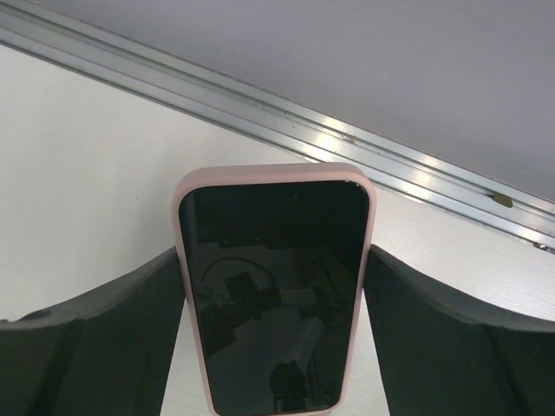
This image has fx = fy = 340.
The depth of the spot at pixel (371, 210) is 12.7 cm.
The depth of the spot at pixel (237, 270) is 13.6 cm.
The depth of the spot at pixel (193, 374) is 27.0 cm.
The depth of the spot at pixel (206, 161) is 27.4 cm.
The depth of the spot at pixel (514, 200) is 30.0 cm.
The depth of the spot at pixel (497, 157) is 27.8 cm.
